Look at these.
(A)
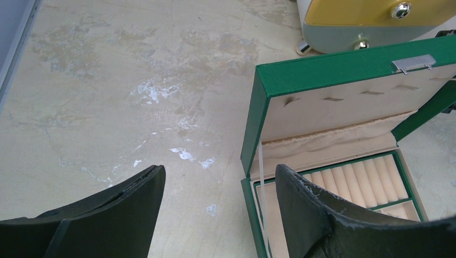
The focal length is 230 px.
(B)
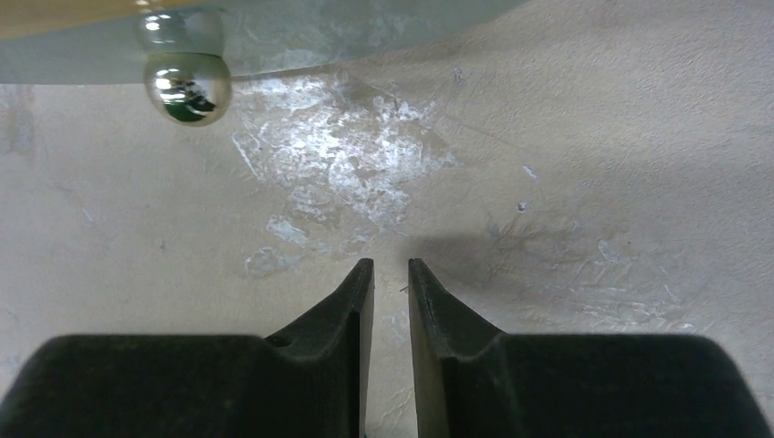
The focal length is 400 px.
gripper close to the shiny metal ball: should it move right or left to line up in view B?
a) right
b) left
b
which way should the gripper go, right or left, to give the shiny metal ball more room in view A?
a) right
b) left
b
